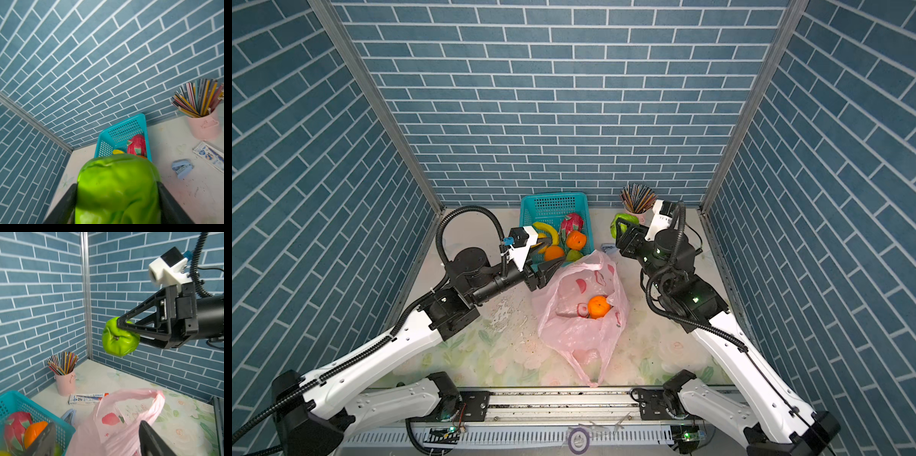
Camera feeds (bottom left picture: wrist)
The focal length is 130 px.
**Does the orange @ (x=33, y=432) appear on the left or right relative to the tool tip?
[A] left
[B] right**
A

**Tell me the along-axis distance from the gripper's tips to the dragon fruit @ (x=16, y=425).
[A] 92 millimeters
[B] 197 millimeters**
B

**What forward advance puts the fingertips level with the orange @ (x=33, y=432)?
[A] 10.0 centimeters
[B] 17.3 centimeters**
B

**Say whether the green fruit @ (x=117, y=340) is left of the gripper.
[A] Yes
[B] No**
B

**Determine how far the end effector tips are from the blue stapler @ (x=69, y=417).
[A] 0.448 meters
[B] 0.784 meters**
A

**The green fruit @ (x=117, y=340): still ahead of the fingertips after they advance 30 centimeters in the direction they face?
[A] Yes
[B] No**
B

